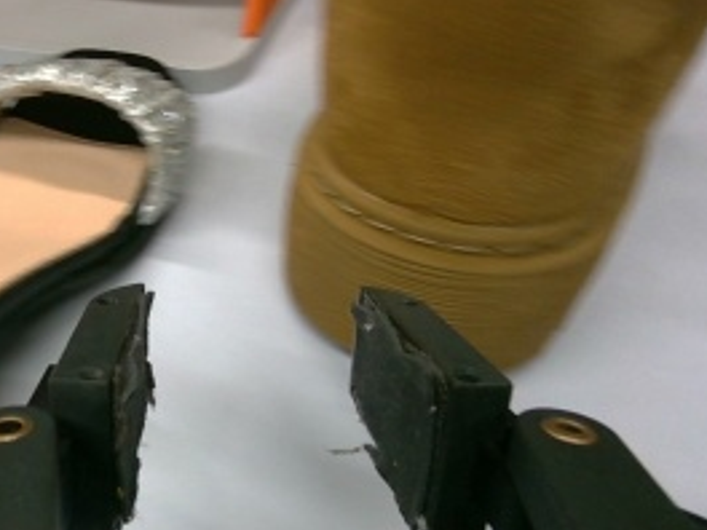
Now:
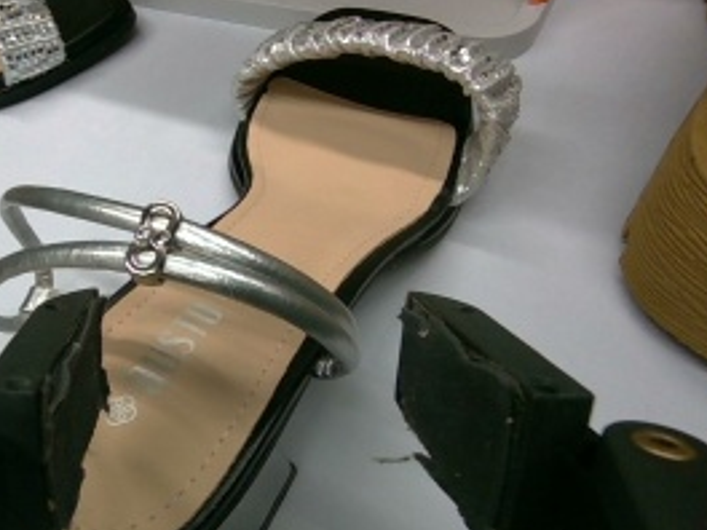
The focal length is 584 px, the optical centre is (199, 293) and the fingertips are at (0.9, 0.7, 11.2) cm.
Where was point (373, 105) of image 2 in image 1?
[91, 137]
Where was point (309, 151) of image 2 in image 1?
[21, 184]
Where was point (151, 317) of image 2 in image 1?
out of view
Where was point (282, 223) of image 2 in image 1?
out of view
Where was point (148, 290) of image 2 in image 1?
out of view
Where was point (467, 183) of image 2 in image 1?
[151, 203]
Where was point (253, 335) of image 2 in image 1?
out of view
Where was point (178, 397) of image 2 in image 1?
out of view
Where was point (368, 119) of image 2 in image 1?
[81, 150]
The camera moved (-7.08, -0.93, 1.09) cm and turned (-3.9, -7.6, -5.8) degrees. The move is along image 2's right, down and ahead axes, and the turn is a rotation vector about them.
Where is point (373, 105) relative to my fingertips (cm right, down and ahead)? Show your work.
In image 1: (91, 137)
Lens distortion: small
With the camera's turn undone = (91, 137) rotated by (3.9, 7.6, 5.8) degrees = (186, 90)
Shift in x = 186 - 373 = -187 px
Pixels from centre = 186 - 199 = -13 px
Depth = (focal length * move right - pixels from centre * move ahead) / shift = (584 * (-7.08) - (-13) * 1.09) / (-187) = (-4134.72 - (-14.17)) / (-187) = -4120.55 / (-187) = 22.0 cm
Right of the camera = (x - centre x) * depth / focal length = (373 - 199) * 22.0 / 584 = 6.6 cm
Down from the camera = (y - centre y) * depth / focal length = (105 - 293) * 22.0 / 584 = -7.1 cm
Offset = (right, down, depth) - fingertips = (6.6, -7.1, 22.0) - (0.9, 0.7, 11.2) = (5.7, -7.8, 10.8) cm
Would the fingertips close on that exact spot? no
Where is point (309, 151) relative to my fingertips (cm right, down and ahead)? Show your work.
In image 1: (21, 184)
Lens distortion: small
With the camera's turn undone = (21, 184) rotated by (3.9, 7.6, 5.8) degrees = (114, 133)
Shift in x = 114 - 309 = -195 px
Pixels from centre = 114 - 199 = -85 px
Depth = (focal length * move right - pixels from centre * move ahead) / shift = (584 * (-7.08) - (-85) * 1.09) / (-195) = (-4134.72 - (-92.65)) / (-195) = -4042.07 / (-195) = 20.7 cm
Right of the camera = (x - centre x) * depth / focal length = (309 - 199) * 20.7 / 584 = 3.9 cm
Down from the camera = (y - centre y) * depth / focal length = (151 - 293) * 20.7 / 584 = -5.0 cm
Offset = (right, down, depth) - fingertips = (3.9, -5.0, 20.7) - (0.9, 0.7, 11.2) = (3.0, -5.7, 9.5) cm
Would the fingertips close on that exact spot? no
